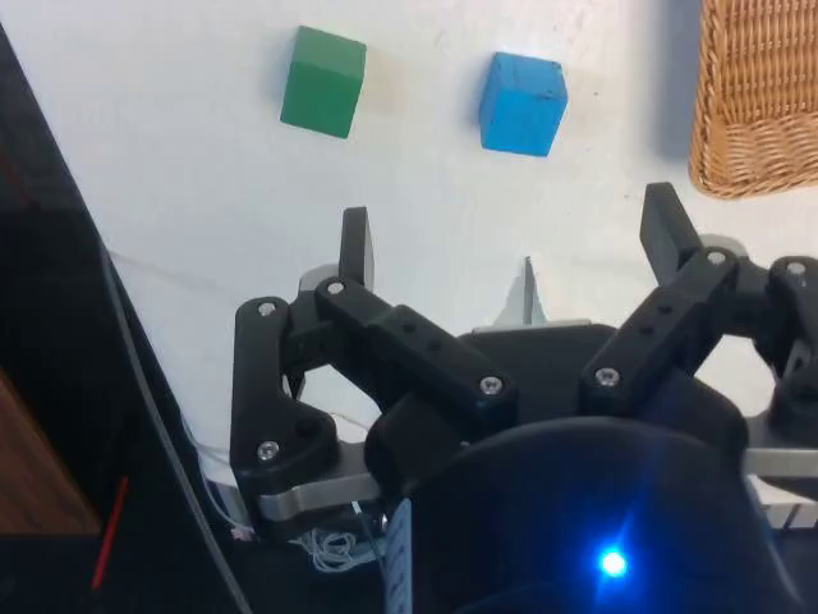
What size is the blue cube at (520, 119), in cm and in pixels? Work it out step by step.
Actual size ≈ 6.7 cm
Opposite edges: (515, 153), (531, 58)
Size in pixels = √((531 − 515)² + (153 − 58)²) = 96 px
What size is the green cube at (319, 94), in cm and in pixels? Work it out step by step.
Actual size ≈ 6.8 cm
Opposite edges: (311, 129), (335, 35)
Size in pixels = √((335 − 311)² + (129 − 35)²) = 97 px
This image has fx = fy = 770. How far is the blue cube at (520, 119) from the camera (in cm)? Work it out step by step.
Distance from the camera = focal length × actual size ÷ size in pixels = 770 × 6.7 ÷ 96 = 53.7 cm
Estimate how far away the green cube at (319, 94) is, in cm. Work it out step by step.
Distance from the camera = focal length × actual size ÷ size in pixels = 770 × 6.8 ÷ 97 = 54.0 cm
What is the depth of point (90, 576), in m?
1.504
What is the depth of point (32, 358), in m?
1.608
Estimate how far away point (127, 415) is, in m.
1.712
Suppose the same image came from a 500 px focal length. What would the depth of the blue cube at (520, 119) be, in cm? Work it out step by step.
Distance from the camera = focal length × actual size ÷ size in pixels = 500 × 6.7 ÷ 96 = 34.9 cm
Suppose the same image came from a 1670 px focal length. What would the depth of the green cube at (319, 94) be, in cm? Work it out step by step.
Distance from the camera = focal length × actual size ÷ size in pixels = 1670 × 6.8 ÷ 97 = 117.1 cm
